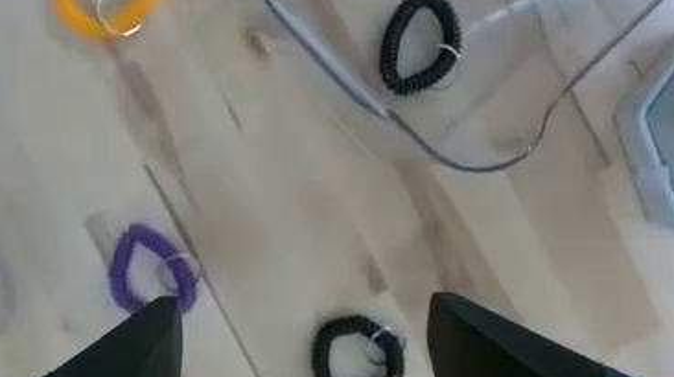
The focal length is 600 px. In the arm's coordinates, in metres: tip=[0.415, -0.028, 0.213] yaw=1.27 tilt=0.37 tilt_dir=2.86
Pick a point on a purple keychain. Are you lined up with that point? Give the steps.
Purple keychain: at (142, 236)
Spot straight below the gripper: (284, 266)
Error right in the picture: about -0.077 m
Error up in the picture: about 0.017 m
Picture right, in the arm's axes = (cos(yaw), sin(yaw)) = (cos(1.27), sin(1.27)) = (0.296, 0.955)
Picture up, in the arm's axes = (-sin(yaw), cos(yaw)) = (-0.955, 0.296)
Move = error right * picture right + error up * picture up = -0.077 * (0.296, 0.955) + 0.017 * (-0.955, 0.296) = (-0.039, -0.069) m
Target = tip + move = (0.415, -0.028) + (-0.039, -0.069) = (0.376, -0.097) m
Distance to move = sqrt((-0.039)^2 + (-0.069)^2) = 0.079 m
Lined up (within 0.02 m)? 0.079 >= 0.02, so no
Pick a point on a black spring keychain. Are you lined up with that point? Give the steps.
Black spring keychain: at (350, 326)
Spot straight below the gripper: (284, 266)
Error right in the picture: about 0.035 m
Error up in the picture: about -0.033 m
Picture right, in the arm's axes = (cos(yaw), sin(yaw)) = (cos(1.27), sin(1.27)) = (0.296, 0.955)
Picture up, in the arm's axes = (-sin(yaw), cos(yaw)) = (-0.955, 0.296)
Move = error right * picture right + error up * picture up = 0.035 * (0.296, 0.955) + (-0.033) * (-0.955, 0.296) = (0.042, 0.024) m
Target = tip + move = (0.415, -0.028) + (0.042, 0.024) = (0.457, -0.004) m
Distance to move = sqrt(0.042^2 + 0.024^2) = 0.048 m
Lined up (within 0.02 m)? 0.048 >= 0.02, so no
